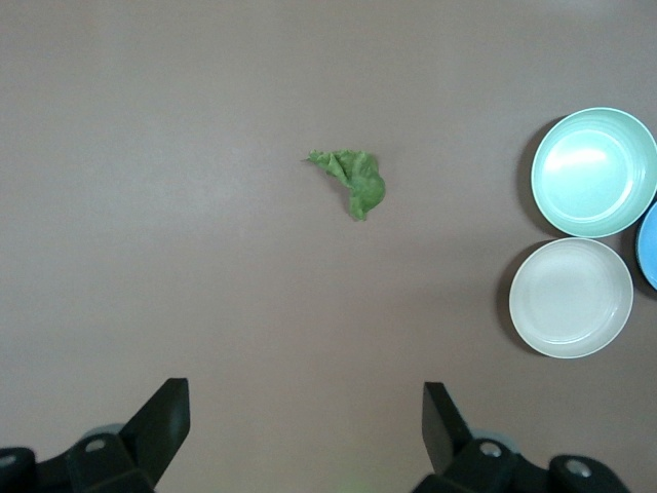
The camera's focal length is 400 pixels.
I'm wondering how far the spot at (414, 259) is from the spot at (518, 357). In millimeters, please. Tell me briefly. Estimated: 248 mm.
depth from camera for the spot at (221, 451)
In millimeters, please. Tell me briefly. Approximately 692 mm.
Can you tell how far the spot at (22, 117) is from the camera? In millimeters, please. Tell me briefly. Roughly 626 mm from the viewpoint.
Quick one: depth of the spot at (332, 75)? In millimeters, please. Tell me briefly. Maybe 617 mm.
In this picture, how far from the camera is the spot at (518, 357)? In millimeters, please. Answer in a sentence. The camera is 669 mm from the spot at (518, 357).
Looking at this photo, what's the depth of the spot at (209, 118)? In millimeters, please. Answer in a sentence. It's roughly 625 mm from the lens.
